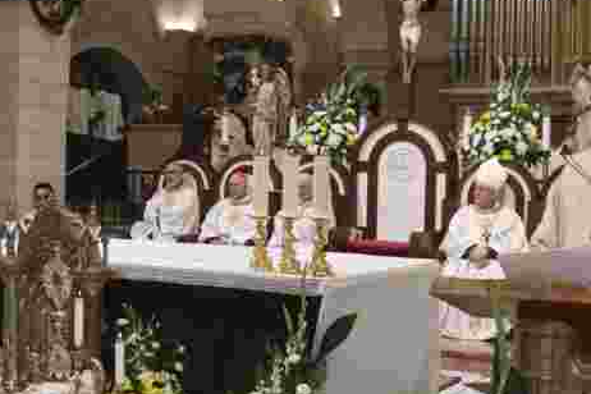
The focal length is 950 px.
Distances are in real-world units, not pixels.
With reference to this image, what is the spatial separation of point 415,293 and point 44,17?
18.6 ft

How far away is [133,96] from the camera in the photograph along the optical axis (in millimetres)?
19685

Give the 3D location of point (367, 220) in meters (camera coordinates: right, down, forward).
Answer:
(0.76, 0.25, 9.93)

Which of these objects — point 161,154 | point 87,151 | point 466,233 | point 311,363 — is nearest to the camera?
point 311,363

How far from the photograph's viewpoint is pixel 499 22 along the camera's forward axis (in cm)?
1461

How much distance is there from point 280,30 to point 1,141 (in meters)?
4.91

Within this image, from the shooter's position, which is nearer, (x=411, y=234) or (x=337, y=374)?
(x=337, y=374)

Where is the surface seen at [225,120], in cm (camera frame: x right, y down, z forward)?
(-83, -91, 1134)

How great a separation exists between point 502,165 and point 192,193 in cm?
312

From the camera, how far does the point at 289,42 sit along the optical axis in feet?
43.8

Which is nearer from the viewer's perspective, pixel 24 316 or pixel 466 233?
pixel 24 316

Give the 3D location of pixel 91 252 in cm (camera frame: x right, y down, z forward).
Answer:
(-100, 27, 465)

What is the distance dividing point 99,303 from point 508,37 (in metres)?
11.1

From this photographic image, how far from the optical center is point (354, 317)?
4449mm

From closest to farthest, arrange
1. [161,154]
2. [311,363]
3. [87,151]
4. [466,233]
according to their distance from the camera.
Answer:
[311,363] → [466,233] → [161,154] → [87,151]

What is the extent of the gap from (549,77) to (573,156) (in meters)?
11.9

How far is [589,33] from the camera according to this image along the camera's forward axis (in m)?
13.8

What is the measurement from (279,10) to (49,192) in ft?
27.3

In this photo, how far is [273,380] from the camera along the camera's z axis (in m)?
4.32

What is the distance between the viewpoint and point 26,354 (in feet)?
15.6

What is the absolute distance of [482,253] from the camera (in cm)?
601

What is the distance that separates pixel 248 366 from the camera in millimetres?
4684

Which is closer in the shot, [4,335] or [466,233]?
[4,335]
